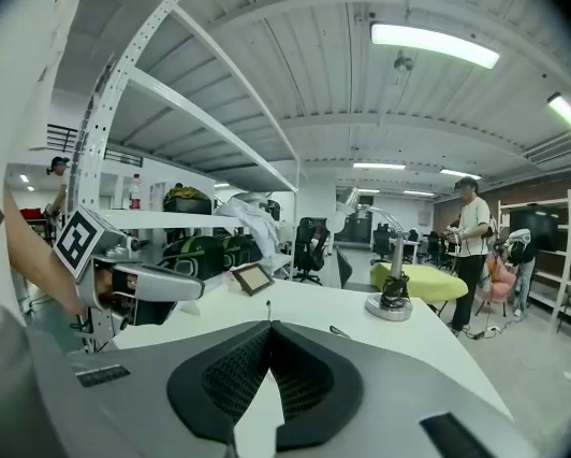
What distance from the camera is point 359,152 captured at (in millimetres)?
3594

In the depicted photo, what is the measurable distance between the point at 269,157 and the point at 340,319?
1.958m

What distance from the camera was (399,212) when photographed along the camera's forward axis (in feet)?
15.640

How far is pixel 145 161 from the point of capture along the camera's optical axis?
146.67 inches

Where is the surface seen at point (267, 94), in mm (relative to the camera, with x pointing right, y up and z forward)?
(-222, 1962, 1988)

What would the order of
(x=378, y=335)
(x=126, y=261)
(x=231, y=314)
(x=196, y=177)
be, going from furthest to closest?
1. (x=196, y=177)
2. (x=231, y=314)
3. (x=378, y=335)
4. (x=126, y=261)

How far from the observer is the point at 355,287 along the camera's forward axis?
1484 mm

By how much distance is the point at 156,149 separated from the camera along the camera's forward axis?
77.1 cm

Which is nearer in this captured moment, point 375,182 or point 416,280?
point 416,280

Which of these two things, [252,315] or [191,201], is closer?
[252,315]

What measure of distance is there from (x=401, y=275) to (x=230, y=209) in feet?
2.632

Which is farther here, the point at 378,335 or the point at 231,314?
the point at 231,314

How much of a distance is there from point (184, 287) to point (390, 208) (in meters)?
5.953

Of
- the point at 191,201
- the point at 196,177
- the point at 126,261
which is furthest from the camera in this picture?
the point at 196,177

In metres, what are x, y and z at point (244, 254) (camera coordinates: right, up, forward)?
(-0.314, -0.192, 1.200)

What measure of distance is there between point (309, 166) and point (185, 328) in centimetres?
459.6

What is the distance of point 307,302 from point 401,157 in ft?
15.014

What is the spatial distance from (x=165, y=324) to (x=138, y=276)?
0.866 feet

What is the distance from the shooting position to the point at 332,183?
4.790 meters

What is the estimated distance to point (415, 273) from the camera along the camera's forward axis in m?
1.190

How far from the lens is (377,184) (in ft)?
15.982

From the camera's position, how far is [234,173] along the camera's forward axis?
1.294 metres

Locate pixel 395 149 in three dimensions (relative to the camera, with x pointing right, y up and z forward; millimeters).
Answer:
(2509, 1801, 3173)
